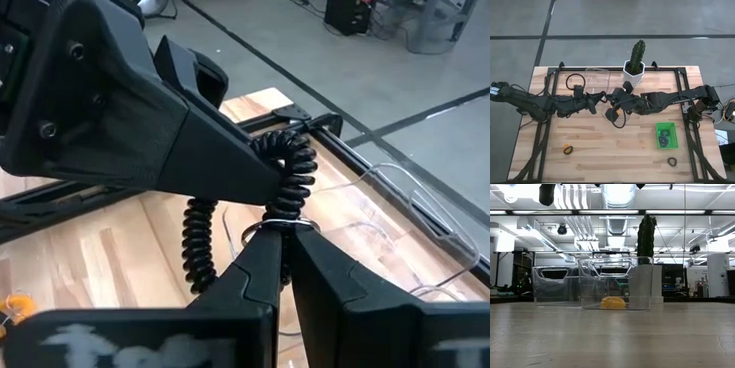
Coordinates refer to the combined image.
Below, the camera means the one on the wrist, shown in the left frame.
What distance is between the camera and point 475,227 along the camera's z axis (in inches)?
62.45

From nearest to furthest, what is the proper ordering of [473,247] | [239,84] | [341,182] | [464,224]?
[473,247], [341,182], [464,224], [239,84]

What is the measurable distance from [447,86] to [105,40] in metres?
3.042

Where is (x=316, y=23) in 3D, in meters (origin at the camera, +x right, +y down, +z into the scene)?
(0.777, -1.729, 3.514)

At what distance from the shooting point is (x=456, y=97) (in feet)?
7.947

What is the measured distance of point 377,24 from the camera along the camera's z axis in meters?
3.258

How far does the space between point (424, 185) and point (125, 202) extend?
67.47 inches

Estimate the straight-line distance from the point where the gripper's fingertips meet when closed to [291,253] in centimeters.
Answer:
0.9

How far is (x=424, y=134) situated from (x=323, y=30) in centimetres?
181.9

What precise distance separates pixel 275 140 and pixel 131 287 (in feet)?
1.274

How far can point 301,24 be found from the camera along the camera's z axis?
348.9 centimetres

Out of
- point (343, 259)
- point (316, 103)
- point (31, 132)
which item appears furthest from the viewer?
point (316, 103)

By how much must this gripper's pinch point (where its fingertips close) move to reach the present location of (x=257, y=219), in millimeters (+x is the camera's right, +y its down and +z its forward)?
(5, 38, 402)

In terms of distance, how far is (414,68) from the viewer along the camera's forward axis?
276.5 centimetres

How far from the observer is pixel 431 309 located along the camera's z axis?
36mm

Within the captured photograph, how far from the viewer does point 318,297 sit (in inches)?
2.96

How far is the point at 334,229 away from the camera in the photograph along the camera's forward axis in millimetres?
497

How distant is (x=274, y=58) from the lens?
9.457ft

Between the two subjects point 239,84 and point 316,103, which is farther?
point 239,84

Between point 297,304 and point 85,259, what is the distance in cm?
44.3

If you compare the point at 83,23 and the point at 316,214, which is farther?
the point at 316,214

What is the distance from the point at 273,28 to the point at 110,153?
365.9cm

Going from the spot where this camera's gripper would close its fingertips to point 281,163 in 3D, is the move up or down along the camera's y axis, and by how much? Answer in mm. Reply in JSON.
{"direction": "up", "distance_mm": 24}

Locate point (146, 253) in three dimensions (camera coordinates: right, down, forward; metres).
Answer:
(-0.137, 0.097, 0.469)

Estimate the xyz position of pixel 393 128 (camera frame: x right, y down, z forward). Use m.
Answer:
(0.990, -0.370, 2.161)

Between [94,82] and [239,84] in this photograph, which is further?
[239,84]

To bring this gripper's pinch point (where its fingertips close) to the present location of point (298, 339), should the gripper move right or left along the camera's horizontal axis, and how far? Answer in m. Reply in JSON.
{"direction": "right", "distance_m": 0.048}
